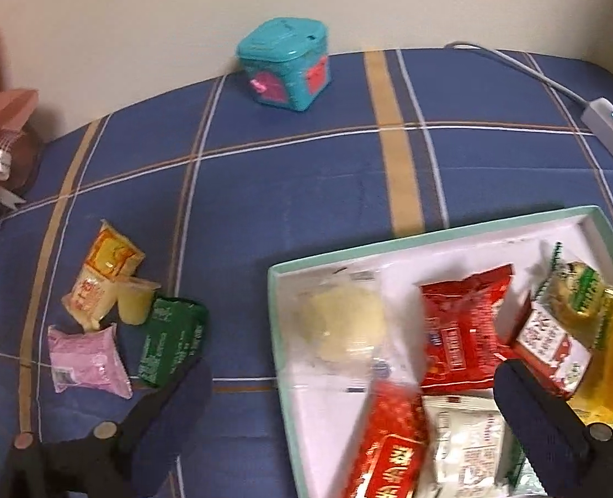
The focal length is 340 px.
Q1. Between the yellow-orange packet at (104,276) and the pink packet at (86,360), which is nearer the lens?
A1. The pink packet.

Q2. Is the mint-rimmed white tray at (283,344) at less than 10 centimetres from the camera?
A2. Nope.

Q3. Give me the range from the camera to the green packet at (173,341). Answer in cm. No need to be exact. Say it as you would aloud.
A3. Twenty-four centimetres.

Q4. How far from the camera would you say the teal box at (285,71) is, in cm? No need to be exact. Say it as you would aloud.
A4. Thirty centimetres.

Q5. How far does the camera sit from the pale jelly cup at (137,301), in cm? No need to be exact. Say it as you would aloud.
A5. Twenty-six centimetres.

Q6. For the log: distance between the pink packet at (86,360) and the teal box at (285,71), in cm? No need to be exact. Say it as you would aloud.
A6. Thirty-two centimetres.

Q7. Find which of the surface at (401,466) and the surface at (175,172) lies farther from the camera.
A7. The surface at (175,172).

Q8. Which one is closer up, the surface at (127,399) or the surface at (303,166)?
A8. The surface at (127,399).

